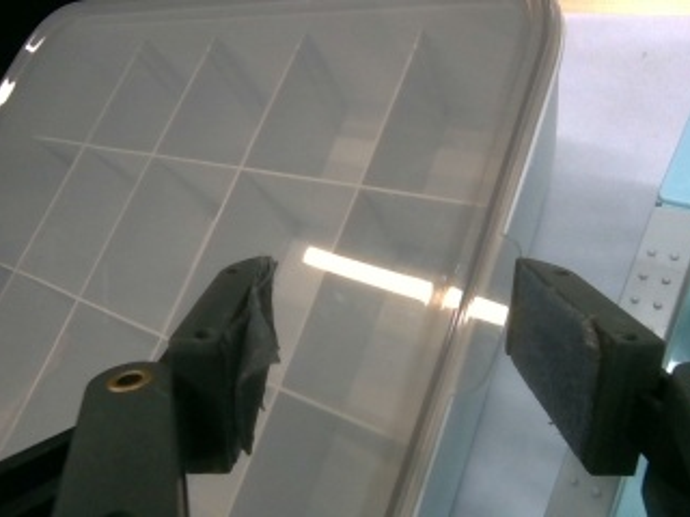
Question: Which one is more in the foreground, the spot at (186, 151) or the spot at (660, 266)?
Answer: It looks like the spot at (660, 266) is nearer.

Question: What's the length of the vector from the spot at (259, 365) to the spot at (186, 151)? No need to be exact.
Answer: Looks like 0.18m.

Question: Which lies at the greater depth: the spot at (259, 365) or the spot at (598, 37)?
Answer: I think the spot at (598, 37).

